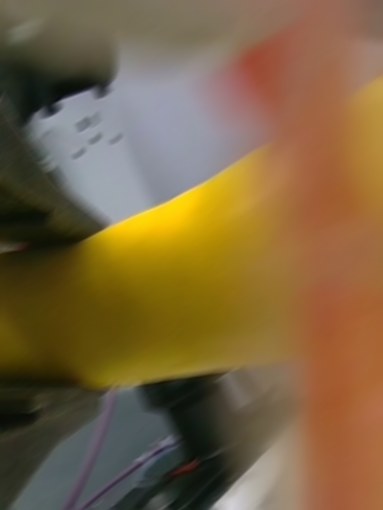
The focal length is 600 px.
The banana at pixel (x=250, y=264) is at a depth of 0.107 m.
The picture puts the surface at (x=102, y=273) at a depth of 0.120 m.
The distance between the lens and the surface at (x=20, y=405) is 0.093 m.
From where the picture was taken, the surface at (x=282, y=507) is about 0.404 m away.
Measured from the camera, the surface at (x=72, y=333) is 0.122 m away.
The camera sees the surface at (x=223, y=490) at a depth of 0.474 m.
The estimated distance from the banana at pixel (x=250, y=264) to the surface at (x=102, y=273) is 0.031 m.
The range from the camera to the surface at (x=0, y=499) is 0.075 m.
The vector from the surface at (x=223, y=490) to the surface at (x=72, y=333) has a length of 0.399 m.
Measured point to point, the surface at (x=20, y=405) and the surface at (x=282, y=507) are 0.360 m apart.
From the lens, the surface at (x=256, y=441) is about 0.540 m away.
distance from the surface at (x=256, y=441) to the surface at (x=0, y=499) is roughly 0.493 m
